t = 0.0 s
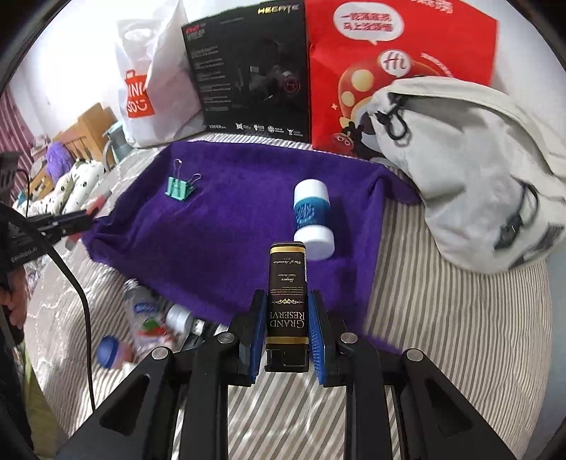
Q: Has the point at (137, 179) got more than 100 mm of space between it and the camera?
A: Yes
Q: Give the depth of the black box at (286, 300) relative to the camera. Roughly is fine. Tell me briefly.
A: 117 mm from the camera.
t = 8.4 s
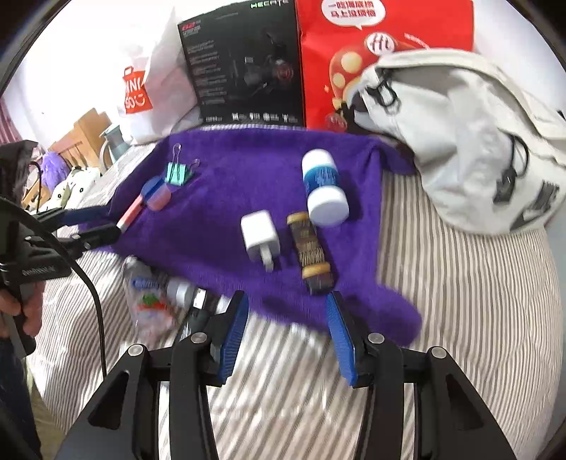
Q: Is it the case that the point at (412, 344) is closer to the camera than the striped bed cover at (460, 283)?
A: Yes
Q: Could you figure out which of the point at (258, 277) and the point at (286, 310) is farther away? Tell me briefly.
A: the point at (258, 277)
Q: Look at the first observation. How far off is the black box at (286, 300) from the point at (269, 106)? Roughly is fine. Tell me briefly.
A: Close to 296 mm.
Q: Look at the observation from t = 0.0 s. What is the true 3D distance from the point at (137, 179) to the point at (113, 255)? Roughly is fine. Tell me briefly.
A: The distance is about 135 mm.
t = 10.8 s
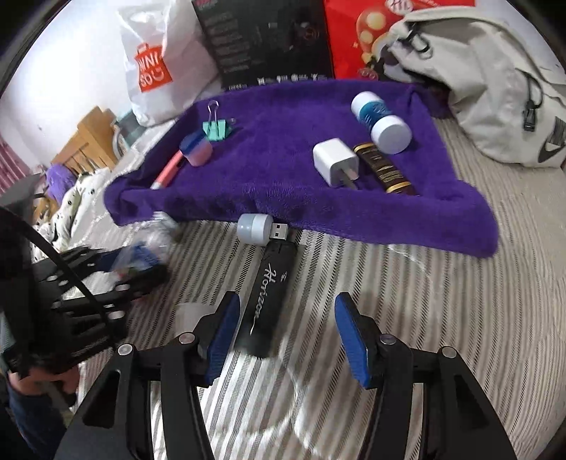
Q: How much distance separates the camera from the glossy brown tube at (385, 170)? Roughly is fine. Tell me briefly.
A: Looks like 156 mm.
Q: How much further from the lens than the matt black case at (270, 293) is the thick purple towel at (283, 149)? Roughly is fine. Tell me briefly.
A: Approximately 79 mm.
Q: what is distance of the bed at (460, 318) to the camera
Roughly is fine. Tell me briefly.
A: About 103 mm.
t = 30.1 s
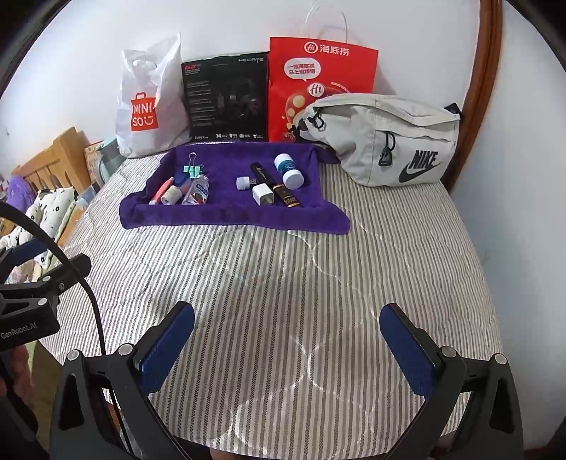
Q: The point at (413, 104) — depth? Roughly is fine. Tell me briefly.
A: Maybe 353 mm.
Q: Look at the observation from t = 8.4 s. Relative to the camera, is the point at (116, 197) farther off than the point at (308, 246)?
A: Yes
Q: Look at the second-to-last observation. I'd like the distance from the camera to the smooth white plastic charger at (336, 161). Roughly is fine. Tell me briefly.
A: It's 149 mm away.
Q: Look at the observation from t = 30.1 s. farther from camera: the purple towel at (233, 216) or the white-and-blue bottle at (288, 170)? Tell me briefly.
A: The white-and-blue bottle lies farther out.
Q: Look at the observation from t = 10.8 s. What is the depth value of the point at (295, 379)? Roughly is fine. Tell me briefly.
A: Roughly 111 mm.
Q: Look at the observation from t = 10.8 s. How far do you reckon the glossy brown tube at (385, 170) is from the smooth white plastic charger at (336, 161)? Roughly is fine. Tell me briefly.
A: 44 mm or so.
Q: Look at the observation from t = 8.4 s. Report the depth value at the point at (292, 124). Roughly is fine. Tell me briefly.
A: Estimated at 324 mm.
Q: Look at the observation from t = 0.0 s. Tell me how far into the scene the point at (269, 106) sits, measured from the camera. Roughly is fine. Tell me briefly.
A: 289 mm or so.
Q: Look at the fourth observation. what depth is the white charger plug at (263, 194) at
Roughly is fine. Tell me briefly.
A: The white charger plug at (263, 194) sits about 341 mm away.
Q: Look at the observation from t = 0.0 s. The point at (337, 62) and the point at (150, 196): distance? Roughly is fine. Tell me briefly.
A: Estimated: 313 mm.
